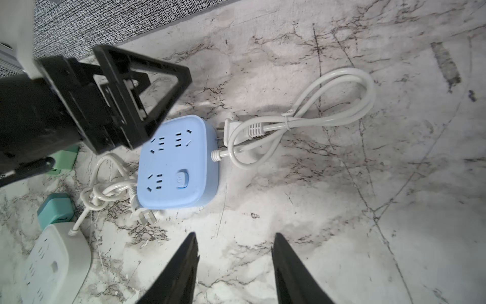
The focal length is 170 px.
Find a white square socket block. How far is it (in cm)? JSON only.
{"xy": [52, 263], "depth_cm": 22.8}
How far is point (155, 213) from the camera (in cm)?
22.2
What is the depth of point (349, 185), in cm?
14.9
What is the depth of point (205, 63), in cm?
25.3
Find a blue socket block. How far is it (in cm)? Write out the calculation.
Pixel: (179, 163)
Opposite edges: (177, 208), (179, 117)
Span in the image = sqrt((179 - 177)^2 + (208 - 117)^2) = 91 px
Real span ≈ 9.5 cm
Depth = focal length * real span / span in the image = 170 * 9.5 / 91 = 17.7 cm
